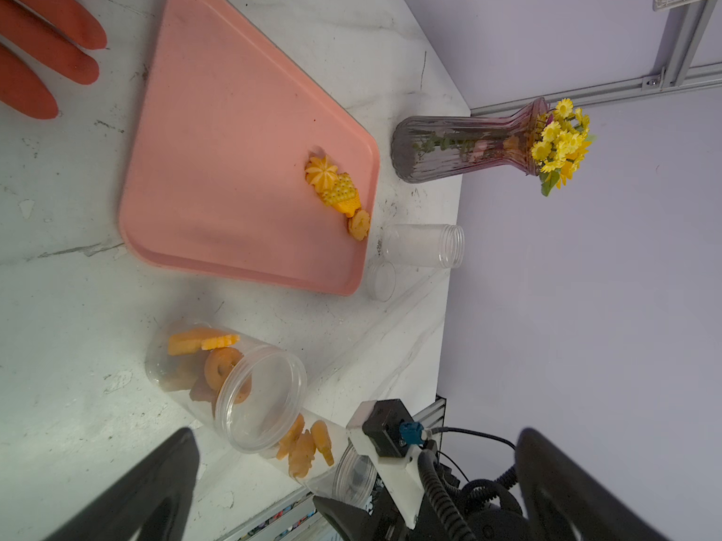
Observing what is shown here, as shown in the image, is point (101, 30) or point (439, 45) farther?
point (439, 45)

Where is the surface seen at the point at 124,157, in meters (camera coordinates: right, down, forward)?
(-0.176, -0.079, 0.234)

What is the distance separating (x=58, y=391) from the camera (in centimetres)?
21.9

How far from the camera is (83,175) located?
21.7cm

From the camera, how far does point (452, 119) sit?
0.48m

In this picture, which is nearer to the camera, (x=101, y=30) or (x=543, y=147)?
(x=101, y=30)

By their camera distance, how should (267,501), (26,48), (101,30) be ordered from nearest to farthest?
(26,48) < (101,30) < (267,501)

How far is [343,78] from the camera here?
0.42 m

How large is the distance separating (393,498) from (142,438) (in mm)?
213

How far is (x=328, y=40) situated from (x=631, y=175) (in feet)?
2.22

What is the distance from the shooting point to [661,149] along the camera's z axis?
64.0cm

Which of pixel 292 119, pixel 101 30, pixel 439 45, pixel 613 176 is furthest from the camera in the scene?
pixel 613 176

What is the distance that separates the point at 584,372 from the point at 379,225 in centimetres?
56.0

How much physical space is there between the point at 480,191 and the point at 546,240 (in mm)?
204

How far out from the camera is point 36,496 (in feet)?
0.71

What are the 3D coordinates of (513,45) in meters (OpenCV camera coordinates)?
(0.295, -0.410, 0.608)

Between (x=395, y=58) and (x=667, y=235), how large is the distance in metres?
0.62

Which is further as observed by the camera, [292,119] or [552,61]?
[552,61]

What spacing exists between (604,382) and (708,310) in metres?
0.22

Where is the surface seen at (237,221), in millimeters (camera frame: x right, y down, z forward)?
(-122, -45, 312)

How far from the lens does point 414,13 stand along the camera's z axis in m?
0.56

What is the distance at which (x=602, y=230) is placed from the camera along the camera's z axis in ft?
2.26

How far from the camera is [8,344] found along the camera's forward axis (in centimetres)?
19.7
